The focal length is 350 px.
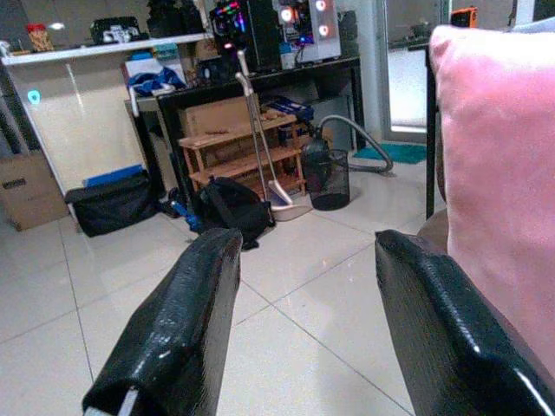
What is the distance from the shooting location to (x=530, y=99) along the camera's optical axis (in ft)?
0.883

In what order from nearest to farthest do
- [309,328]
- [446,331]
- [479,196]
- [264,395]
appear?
[446,331]
[479,196]
[264,395]
[309,328]

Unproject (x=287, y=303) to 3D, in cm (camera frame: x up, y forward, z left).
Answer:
(-31.7, 118.0, -1.7)

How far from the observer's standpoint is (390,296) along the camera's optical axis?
9.0 cm

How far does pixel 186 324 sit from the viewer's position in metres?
0.061

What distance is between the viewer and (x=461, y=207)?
0.340 metres

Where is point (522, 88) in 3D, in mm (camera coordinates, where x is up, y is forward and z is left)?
(93, 273, -185)

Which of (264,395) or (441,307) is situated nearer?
(441,307)

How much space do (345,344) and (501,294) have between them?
0.745 m

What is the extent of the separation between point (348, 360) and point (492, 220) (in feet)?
2.396

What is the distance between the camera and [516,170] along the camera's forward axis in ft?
0.937

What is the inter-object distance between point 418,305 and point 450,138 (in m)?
0.304

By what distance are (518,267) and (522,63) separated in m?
0.163

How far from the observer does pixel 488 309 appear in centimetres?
6.3

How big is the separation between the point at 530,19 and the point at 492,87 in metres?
1.614

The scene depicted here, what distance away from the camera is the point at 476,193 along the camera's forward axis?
1.049 feet

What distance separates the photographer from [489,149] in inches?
11.83

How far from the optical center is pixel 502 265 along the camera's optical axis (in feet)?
0.982

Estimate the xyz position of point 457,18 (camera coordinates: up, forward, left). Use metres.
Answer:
(0.631, 1.173, -0.580)

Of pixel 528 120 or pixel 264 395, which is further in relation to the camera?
pixel 264 395

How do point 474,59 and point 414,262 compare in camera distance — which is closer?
point 414,262

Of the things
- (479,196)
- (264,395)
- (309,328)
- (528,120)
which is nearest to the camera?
(528,120)

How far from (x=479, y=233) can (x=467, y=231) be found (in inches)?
0.66
